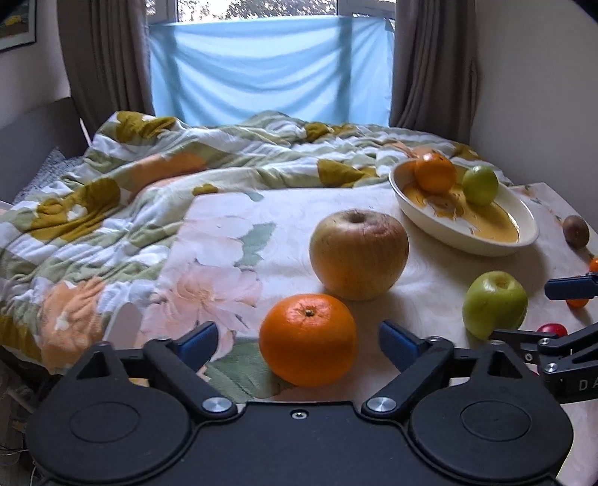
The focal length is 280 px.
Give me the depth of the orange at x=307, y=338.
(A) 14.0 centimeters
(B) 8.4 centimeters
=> (A) 14.0 centimeters
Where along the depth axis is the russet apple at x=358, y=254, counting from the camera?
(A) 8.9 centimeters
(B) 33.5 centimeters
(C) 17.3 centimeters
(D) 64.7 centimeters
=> (C) 17.3 centimeters
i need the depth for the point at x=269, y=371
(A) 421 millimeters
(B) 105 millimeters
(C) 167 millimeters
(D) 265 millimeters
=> (C) 167 millimeters
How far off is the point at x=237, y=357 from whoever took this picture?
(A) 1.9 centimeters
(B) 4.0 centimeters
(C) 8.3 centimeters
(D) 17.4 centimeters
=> (D) 17.4 centimeters
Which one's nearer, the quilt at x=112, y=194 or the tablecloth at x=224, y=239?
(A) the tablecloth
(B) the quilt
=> (A) the tablecloth
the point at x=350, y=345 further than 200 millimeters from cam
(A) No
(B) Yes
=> (A) No
